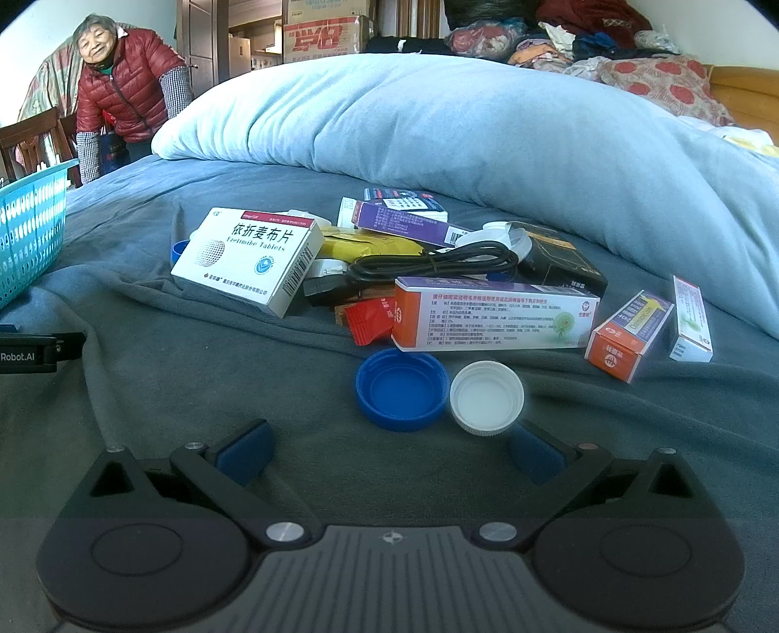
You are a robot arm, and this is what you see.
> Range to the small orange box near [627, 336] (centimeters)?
15.9 cm
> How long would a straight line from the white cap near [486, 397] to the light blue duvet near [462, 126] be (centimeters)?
31.5 cm
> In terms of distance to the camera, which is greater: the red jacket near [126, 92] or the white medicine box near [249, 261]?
the red jacket
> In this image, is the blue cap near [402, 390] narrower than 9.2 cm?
yes
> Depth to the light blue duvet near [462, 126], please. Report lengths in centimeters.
33.0 cm
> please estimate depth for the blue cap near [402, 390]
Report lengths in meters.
0.154 m
